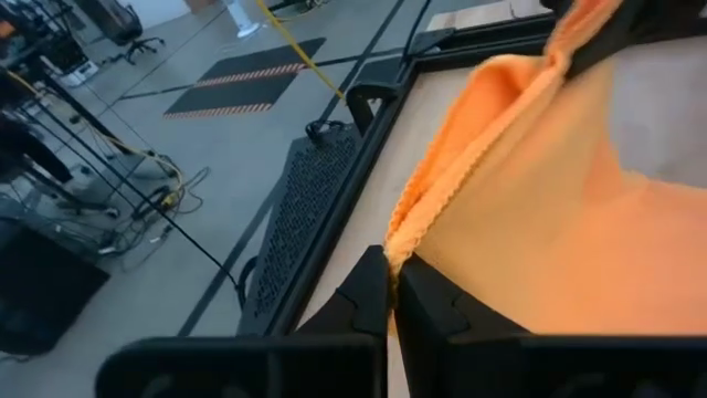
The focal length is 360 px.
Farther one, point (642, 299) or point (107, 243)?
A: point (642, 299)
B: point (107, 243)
B

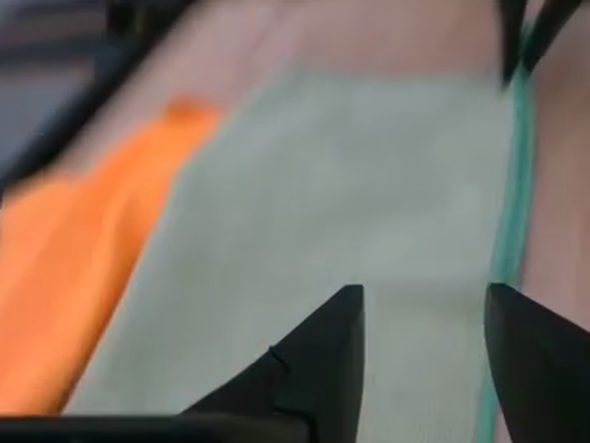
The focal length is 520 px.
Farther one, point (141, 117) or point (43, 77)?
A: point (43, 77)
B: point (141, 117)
A

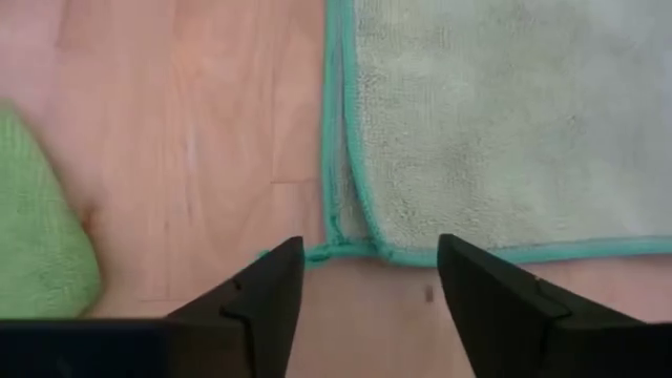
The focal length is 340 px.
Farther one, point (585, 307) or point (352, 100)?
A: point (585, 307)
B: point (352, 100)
B

